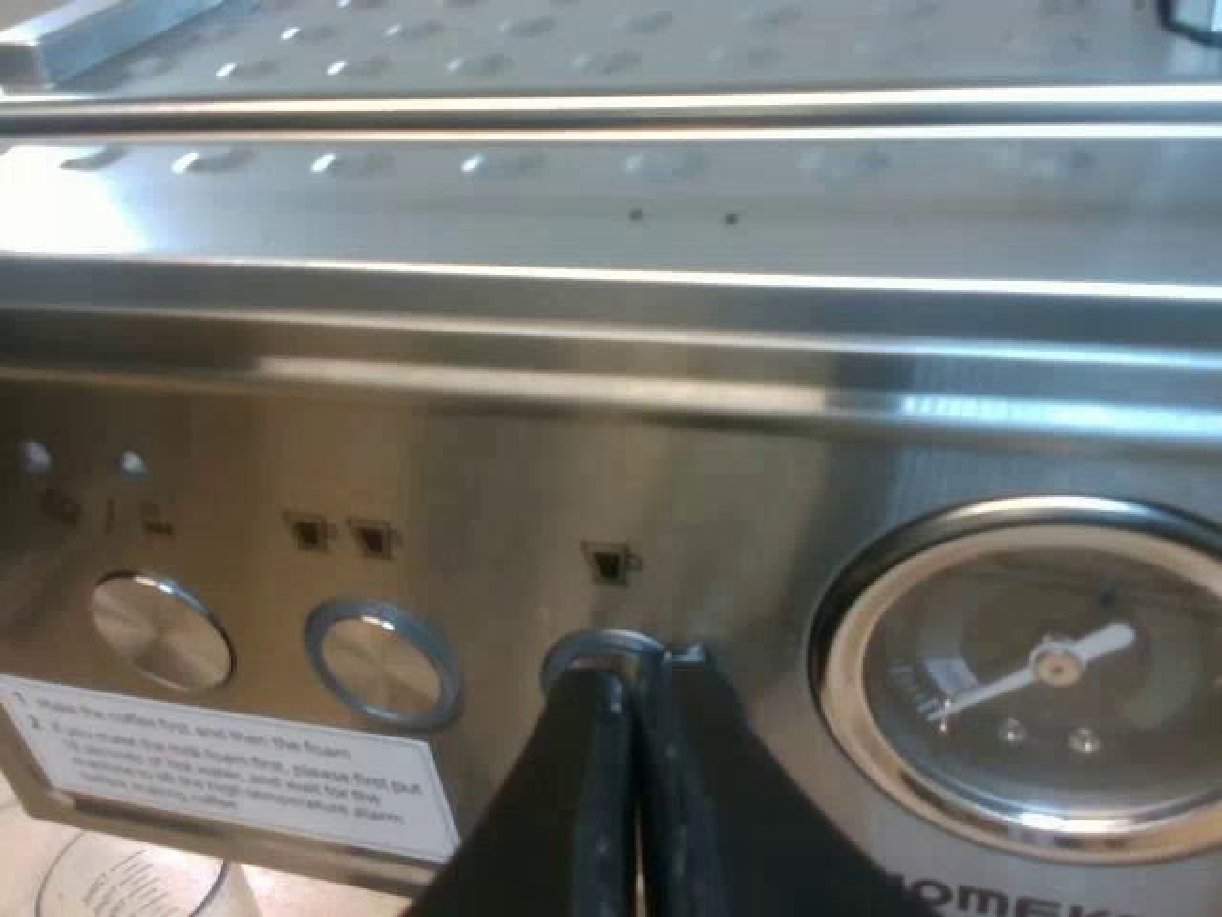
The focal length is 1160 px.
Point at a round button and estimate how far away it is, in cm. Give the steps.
Location: (146, 616)
Edges: (102, 582), (224, 680)
Size in the image = √((224 − 102)² + (680 − 582)²) = 156 px
Real size ≈ 1.9 cm
Distance from the camera = focal length × real size / size in the image = 1160 × 1.9 / 156 = 14.1 cm
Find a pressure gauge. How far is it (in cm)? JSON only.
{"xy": [1016, 669], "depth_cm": 11.7}
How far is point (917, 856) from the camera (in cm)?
13.2
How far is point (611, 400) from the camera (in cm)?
11.1
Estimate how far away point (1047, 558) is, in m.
0.108
